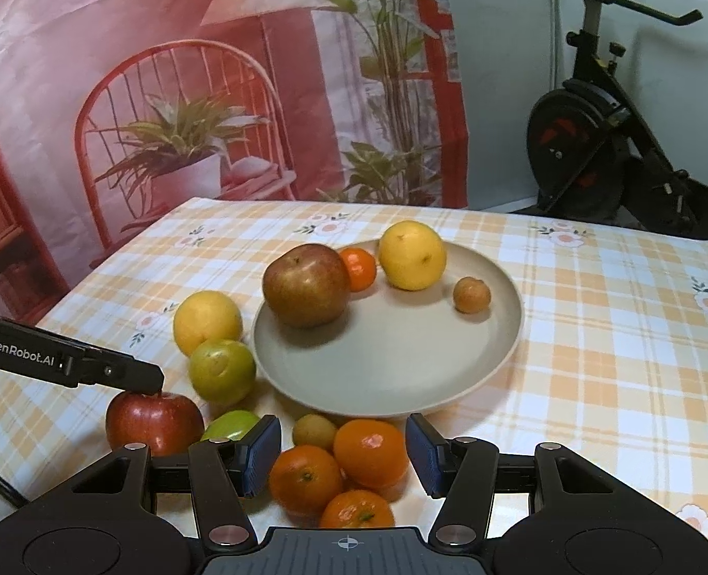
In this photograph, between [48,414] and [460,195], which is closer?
[48,414]

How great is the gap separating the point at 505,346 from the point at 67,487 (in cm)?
23.9

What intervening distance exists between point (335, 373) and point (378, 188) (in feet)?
2.413

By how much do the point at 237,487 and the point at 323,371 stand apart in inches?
6.93

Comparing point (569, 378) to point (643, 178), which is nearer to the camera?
point (569, 378)

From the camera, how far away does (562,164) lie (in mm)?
1162

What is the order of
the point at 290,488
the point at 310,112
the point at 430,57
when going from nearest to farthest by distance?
the point at 290,488 → the point at 310,112 → the point at 430,57

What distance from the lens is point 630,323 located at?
250mm

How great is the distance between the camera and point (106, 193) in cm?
60.8

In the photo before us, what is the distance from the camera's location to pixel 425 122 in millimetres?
900

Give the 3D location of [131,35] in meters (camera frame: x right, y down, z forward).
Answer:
(-0.386, -0.469, 0.497)

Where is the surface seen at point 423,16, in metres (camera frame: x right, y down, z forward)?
(0.170, -0.666, 0.760)

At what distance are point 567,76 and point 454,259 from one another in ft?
4.760

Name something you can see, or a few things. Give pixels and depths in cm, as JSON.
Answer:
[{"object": "red-brown apple", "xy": [305, 285], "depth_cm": 26.9}, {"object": "small brown fruit", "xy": [471, 294], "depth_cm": 27.4}, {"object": "yellow citrus", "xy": [410, 254], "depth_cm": 28.7}, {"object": "checked tablecloth", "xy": [619, 363], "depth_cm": 22.3}, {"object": "small tan fruit", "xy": [314, 430], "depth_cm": 20.0}]

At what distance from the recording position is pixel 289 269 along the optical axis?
275 mm

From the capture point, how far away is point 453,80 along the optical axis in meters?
0.881

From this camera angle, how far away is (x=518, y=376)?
0.773ft

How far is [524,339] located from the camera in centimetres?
26.1
